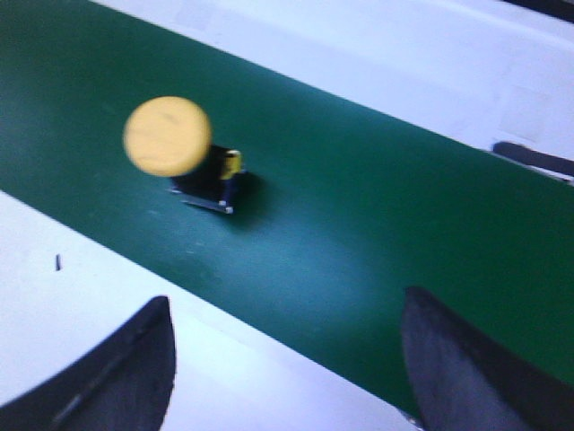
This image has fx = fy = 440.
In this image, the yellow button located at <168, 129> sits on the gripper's left.
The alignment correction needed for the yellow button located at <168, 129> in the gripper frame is 0.053 metres to the left and 0.035 metres up.
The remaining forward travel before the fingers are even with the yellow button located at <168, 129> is 0.090 metres.
